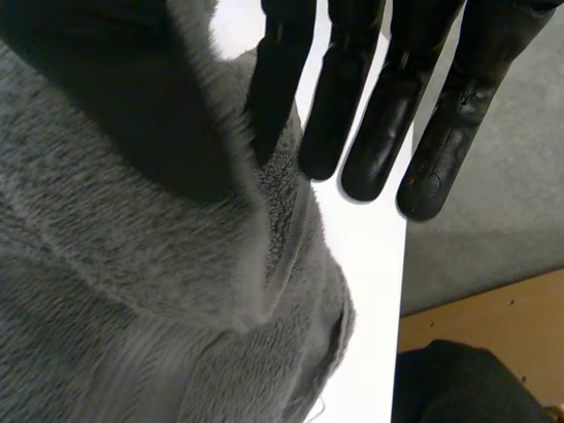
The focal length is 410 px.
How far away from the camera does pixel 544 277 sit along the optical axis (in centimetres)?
87.3

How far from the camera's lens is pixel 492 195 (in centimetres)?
81.3

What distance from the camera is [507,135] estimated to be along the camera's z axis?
0.714 meters

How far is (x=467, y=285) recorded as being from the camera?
1.018 metres

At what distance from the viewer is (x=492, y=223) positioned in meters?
0.863

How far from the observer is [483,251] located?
92.6 centimetres

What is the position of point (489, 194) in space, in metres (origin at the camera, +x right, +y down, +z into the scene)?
(0.423, -0.036, 0.814)

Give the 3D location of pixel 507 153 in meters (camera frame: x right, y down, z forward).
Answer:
(0.420, -0.107, 0.739)

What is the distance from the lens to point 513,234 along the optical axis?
0.864 meters

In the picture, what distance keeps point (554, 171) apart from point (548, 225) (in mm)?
143

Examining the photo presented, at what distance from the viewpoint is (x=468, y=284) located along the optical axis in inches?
39.89

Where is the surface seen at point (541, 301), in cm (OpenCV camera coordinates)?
(55.3, 19.1, 83.9)

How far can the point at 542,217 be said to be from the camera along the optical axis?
0.812 m
